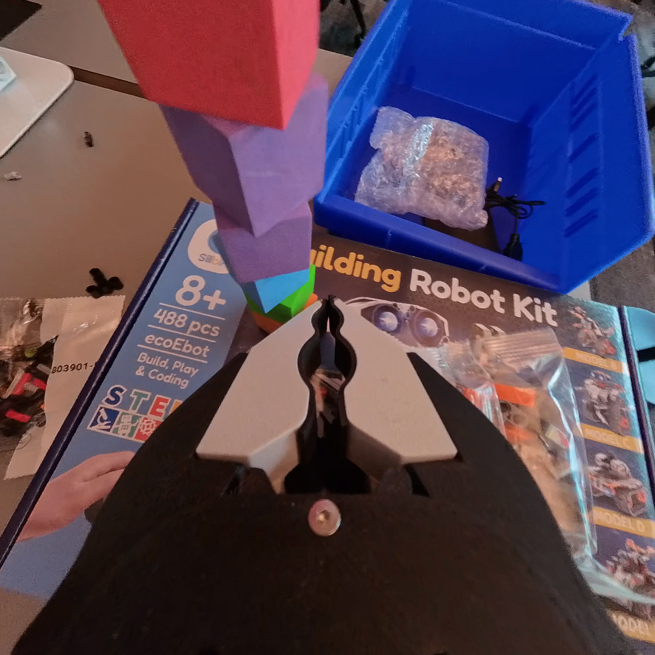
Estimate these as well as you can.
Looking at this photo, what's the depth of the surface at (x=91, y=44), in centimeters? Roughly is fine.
33

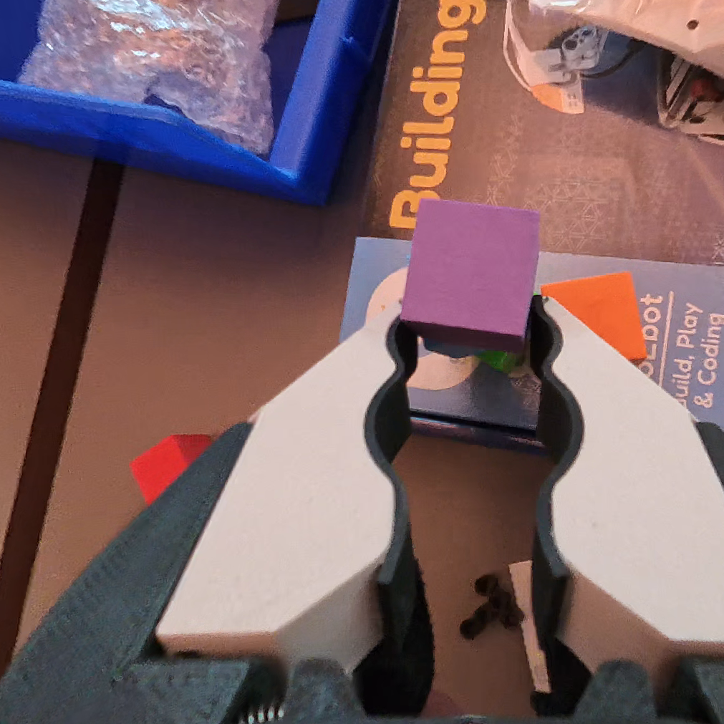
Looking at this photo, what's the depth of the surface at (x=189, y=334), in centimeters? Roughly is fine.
30

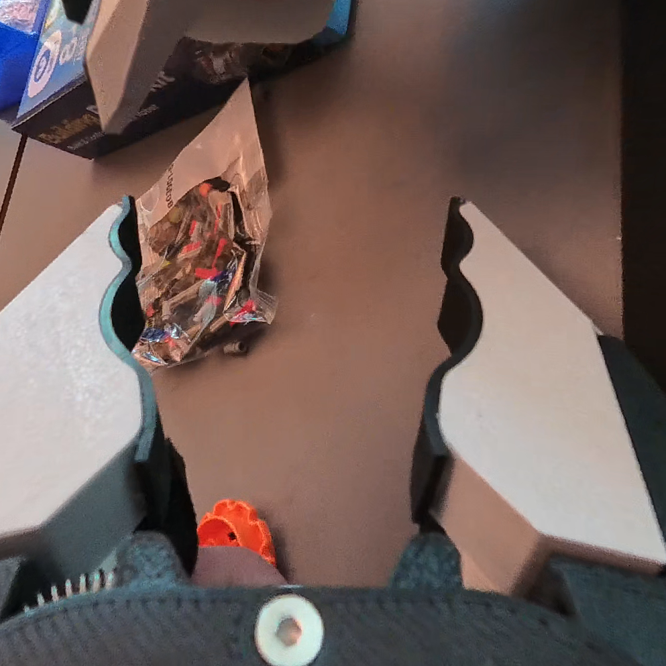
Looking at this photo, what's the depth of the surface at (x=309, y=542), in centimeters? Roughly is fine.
19

